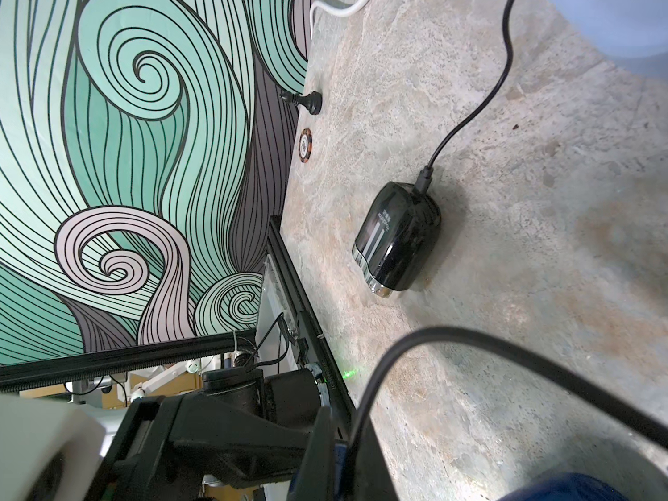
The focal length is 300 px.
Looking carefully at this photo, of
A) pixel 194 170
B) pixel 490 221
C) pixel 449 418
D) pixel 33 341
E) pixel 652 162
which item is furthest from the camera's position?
pixel 33 341

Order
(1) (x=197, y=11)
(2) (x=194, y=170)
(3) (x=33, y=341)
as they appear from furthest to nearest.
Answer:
(3) (x=33, y=341)
(2) (x=194, y=170)
(1) (x=197, y=11)

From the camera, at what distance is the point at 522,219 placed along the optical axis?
0.140 m

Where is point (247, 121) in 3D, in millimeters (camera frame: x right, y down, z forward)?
(-123, -173, 436)

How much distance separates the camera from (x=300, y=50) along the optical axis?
1.354 ft

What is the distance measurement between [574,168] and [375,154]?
0.474 feet

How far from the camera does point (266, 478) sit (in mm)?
145

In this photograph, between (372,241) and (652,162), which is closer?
(652,162)

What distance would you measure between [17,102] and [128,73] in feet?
0.395

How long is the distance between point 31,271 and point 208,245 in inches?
9.52

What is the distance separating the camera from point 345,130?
11.47 inches

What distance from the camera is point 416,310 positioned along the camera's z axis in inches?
7.91

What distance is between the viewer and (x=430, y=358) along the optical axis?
19.1 centimetres

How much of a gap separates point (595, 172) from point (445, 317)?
0.322 feet

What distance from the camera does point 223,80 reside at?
15.75 inches

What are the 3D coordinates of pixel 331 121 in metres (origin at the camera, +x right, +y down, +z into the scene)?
(-0.002, -0.127, 0.319)

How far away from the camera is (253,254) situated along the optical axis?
1.830ft

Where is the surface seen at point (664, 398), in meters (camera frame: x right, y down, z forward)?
(0.112, 0.047, 0.099)

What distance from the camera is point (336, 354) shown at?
31.3cm

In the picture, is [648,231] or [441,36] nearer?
[648,231]

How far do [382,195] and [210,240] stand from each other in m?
0.400

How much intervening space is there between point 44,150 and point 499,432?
1.743 feet

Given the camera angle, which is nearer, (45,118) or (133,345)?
(45,118)
